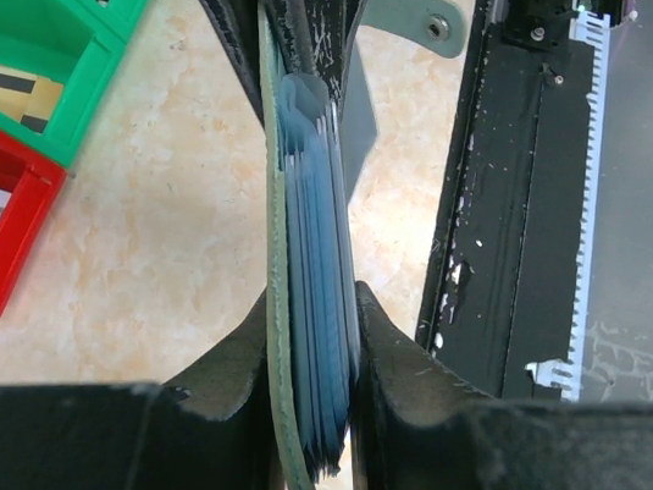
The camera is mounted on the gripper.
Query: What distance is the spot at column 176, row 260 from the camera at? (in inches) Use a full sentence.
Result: Measured from the camera, the spot at column 176, row 260 is 17 inches away.
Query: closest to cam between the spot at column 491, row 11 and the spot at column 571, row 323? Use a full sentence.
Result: Looking at the spot at column 491, row 11 and the spot at column 571, row 323, what sits nearer the lens is the spot at column 571, row 323.
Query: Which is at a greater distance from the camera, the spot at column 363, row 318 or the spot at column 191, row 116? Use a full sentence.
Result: Of the spot at column 363, row 318 and the spot at column 191, row 116, the one with the larger depth is the spot at column 191, row 116.
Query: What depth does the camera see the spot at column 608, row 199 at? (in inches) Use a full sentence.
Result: The spot at column 608, row 199 is at a depth of 19 inches.
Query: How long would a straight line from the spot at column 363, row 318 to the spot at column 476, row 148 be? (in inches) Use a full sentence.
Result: From the spot at column 363, row 318 to the spot at column 476, row 148 it is 16 inches.
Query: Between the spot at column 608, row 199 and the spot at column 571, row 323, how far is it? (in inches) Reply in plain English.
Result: Straight-line distance, the spot at column 571, row 323 to the spot at column 608, row 199: 5 inches.
